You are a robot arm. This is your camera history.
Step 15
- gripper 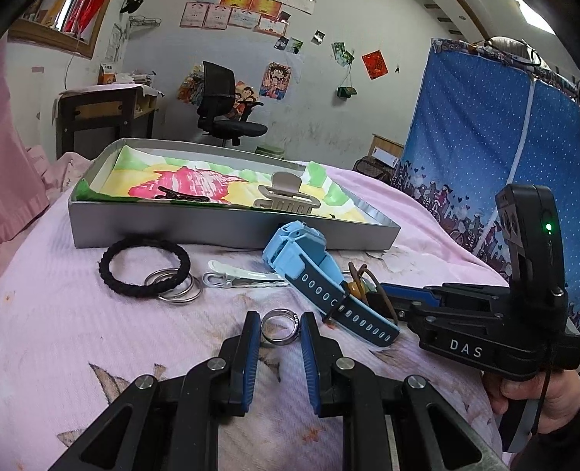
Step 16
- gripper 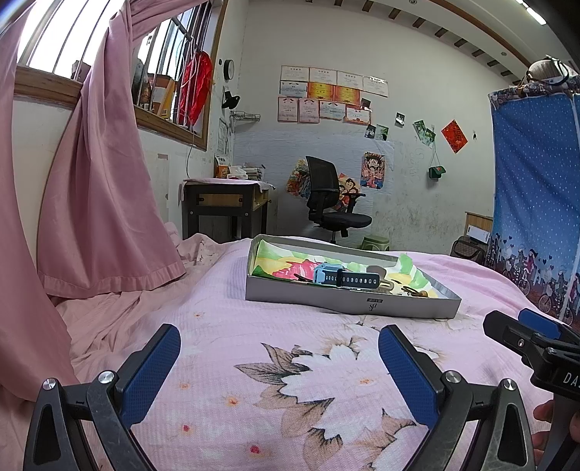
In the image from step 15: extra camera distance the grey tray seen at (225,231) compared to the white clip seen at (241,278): 1.1 inches.
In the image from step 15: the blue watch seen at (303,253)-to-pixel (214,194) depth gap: 4.5 inches.
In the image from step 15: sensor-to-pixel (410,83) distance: 94.9 inches.
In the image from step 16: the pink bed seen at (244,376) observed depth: 6.0 inches.
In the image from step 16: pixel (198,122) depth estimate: 52.1 inches.
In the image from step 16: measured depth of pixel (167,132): 36.3 inches.
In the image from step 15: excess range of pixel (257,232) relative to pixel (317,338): 3.4 inches.
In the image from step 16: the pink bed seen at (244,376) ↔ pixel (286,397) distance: 1.5 inches.
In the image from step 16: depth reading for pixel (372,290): 11.8 inches.
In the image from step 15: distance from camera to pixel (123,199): 4.6 inches.
